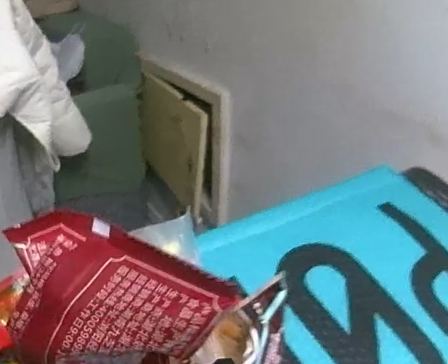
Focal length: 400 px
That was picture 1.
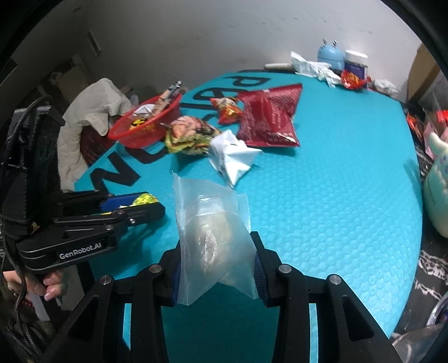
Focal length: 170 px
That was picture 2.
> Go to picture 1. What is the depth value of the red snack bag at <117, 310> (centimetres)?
11.3 centimetres
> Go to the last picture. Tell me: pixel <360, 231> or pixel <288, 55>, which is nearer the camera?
pixel <360, 231>
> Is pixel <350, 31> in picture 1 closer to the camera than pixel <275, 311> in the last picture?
no
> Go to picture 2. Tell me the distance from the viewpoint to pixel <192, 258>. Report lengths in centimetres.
8.4 centimetres
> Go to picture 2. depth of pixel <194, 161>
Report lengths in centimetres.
24.2 centimetres
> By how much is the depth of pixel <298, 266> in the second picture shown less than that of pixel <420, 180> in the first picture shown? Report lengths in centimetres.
33.4 centimetres
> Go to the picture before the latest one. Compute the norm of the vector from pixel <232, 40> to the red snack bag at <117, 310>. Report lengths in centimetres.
72.9 centimetres
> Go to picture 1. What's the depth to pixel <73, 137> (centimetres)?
75.2 centimetres
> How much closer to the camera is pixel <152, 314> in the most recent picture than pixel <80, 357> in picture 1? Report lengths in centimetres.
6.3 centimetres
